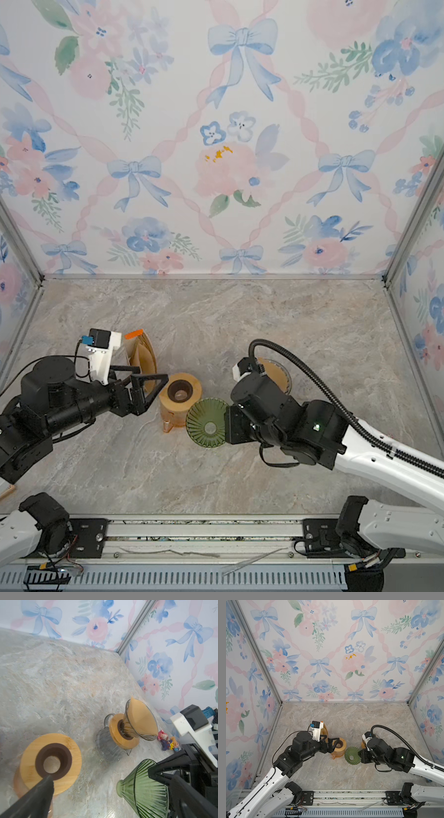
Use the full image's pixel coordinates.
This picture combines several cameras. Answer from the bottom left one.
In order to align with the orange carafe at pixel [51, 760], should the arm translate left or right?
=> left
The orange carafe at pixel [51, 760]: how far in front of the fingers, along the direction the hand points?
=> ~11.0 centimeters
